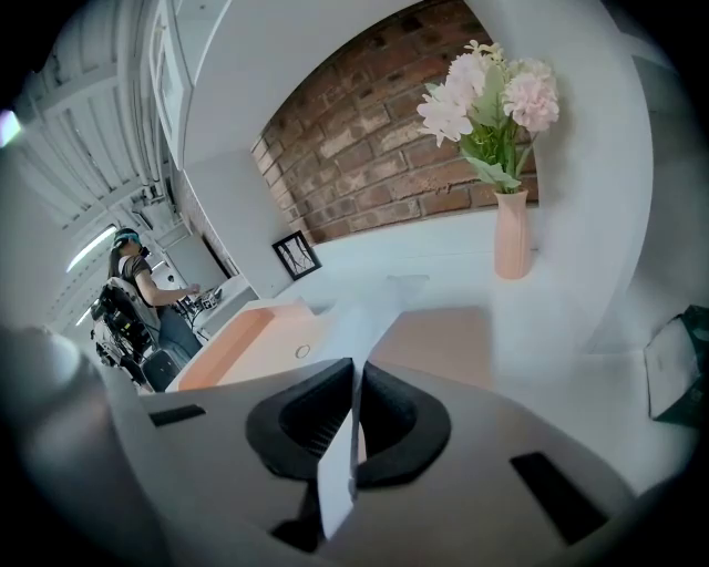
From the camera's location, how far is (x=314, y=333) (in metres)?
0.30

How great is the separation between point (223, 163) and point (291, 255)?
398mm

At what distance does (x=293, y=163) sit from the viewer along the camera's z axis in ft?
1.62

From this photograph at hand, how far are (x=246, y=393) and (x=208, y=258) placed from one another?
279.9 centimetres

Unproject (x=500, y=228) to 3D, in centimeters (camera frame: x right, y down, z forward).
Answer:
(21.2, -7.4, 19.3)

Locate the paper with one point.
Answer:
[365, 322]

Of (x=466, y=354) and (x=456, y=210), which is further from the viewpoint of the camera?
(x=456, y=210)

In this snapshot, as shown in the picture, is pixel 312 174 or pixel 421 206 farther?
pixel 312 174

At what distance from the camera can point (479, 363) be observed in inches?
5.69

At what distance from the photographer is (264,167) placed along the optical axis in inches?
22.57

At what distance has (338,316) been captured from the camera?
0.32 metres

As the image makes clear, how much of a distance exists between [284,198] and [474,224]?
676 millimetres

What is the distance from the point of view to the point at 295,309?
0.34 meters

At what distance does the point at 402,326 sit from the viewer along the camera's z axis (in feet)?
0.78

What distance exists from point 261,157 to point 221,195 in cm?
27.8

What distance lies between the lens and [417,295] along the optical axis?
11.00 inches

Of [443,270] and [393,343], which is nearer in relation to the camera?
[393,343]

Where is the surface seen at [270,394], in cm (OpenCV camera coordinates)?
(-3.5, 4.9, 5.8)
